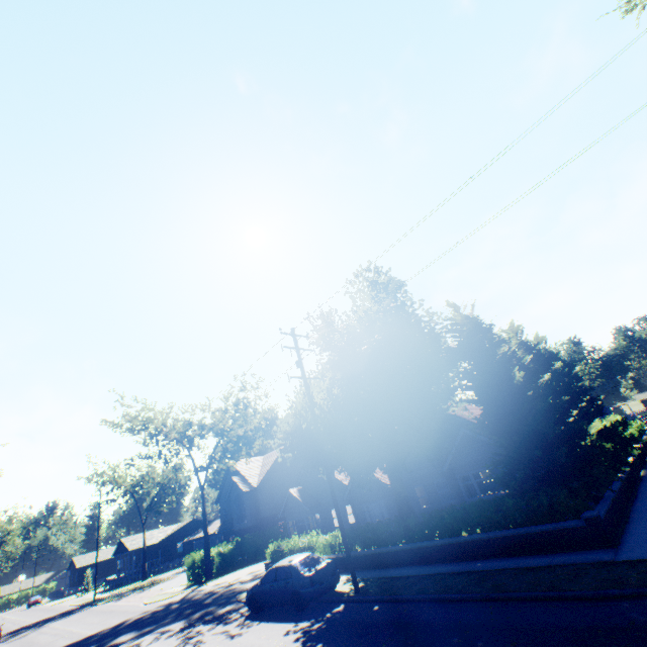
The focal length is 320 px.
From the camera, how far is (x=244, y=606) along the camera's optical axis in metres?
16.3

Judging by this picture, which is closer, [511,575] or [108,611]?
[511,575]

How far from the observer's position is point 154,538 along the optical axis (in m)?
57.5

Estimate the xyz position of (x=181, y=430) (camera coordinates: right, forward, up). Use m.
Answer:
(-15.66, 35.66, -11.76)

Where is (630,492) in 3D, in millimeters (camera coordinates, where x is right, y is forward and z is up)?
(14034, 14797, -7745)

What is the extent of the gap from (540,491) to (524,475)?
1689mm

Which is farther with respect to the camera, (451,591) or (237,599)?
(237,599)

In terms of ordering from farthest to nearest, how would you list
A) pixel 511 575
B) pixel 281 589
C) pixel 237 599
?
1. pixel 237 599
2. pixel 281 589
3. pixel 511 575

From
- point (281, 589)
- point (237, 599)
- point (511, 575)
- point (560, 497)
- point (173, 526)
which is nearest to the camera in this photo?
point (511, 575)

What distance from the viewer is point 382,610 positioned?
10531mm

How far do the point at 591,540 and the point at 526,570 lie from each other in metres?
2.37

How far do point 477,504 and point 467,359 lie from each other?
21.2ft

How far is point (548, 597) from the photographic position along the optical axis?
26.4 feet

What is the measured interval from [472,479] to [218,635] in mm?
16369

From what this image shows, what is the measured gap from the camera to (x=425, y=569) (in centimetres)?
1298

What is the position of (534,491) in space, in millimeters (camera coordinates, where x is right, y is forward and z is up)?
(7691, 11805, -6142)

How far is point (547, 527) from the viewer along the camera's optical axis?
1101cm

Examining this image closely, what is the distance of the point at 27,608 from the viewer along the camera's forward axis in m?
65.6

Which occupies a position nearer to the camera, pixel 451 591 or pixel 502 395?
pixel 451 591

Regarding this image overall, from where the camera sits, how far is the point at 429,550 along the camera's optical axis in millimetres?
13766

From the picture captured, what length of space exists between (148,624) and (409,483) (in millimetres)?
18814

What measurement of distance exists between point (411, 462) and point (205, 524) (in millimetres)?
20779

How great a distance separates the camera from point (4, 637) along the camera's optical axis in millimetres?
31609
